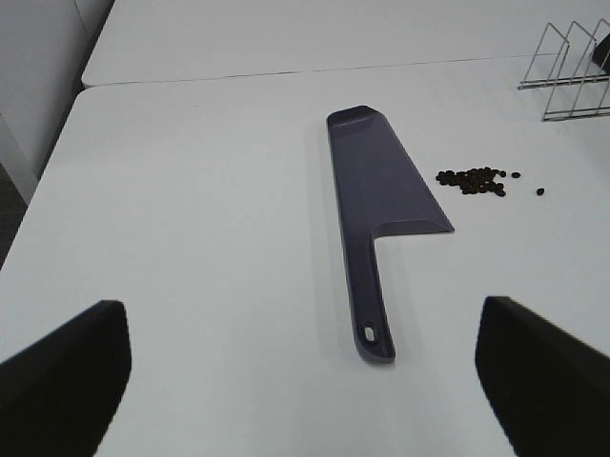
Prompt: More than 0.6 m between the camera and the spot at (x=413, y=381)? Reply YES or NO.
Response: NO

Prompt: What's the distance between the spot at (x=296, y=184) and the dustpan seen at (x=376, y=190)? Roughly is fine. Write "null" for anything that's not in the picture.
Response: approximately 0.09 m

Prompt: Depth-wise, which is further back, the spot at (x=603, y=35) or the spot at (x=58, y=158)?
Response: the spot at (x=603, y=35)

